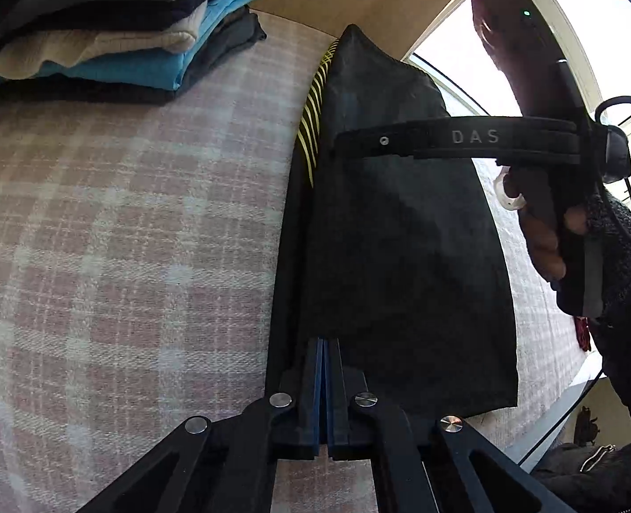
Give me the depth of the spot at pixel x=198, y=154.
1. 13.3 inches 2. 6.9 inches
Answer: 2
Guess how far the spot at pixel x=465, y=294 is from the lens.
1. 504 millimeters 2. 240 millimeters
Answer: 2
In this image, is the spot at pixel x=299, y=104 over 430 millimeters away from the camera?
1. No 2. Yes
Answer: 1
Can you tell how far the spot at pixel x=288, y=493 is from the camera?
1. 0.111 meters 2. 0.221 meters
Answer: 1
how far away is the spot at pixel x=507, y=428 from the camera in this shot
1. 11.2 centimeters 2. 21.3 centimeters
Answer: 2
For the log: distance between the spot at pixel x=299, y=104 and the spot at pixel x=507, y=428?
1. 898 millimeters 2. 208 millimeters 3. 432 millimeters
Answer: 3
